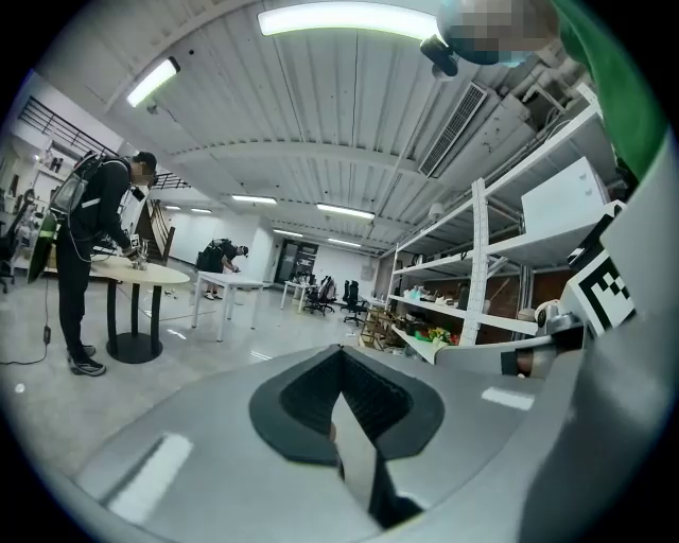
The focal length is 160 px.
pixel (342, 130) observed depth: 1.66 m
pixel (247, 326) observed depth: 2.32 m
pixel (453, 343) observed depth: 1.15 m
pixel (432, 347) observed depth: 1.36 m
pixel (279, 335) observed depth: 2.34 m
